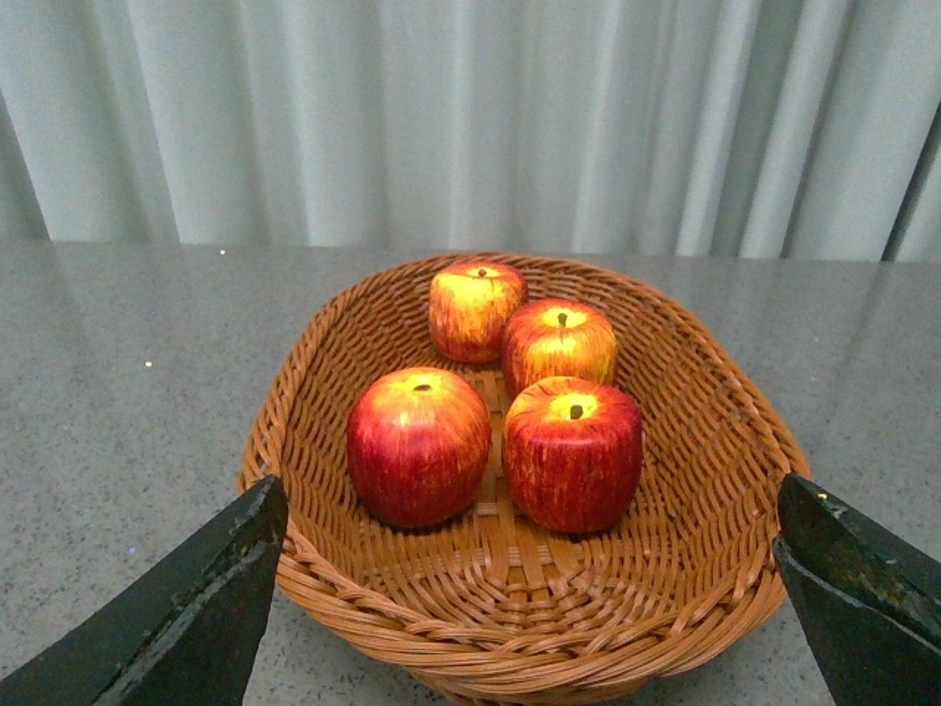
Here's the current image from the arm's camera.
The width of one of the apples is 62 mm.
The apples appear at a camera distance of 248 mm.
